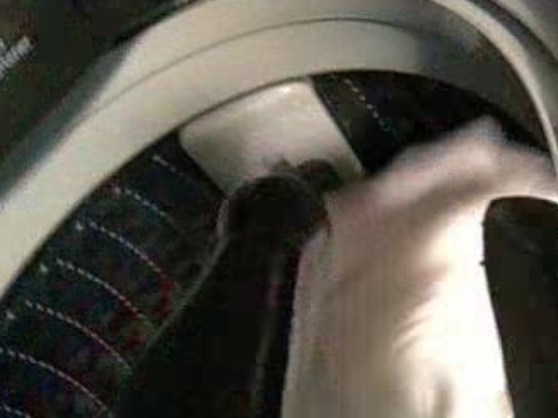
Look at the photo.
Operator: Depth of the point at (69, 33) from the viewer?
A) 0.174 m
B) 0.352 m
Robot: B) 0.352 m
Operator: If I'm looking through this camera, how far away is the point at (111, 263)?
A) 1.772 m
B) 0.517 m
C) 0.957 m
D) 0.280 m
Robot: B) 0.517 m
Operator: Estimate depth: the point at (229, 296).
A) 0.269 m
B) 0.141 m
C) 0.074 m
Robot: C) 0.074 m
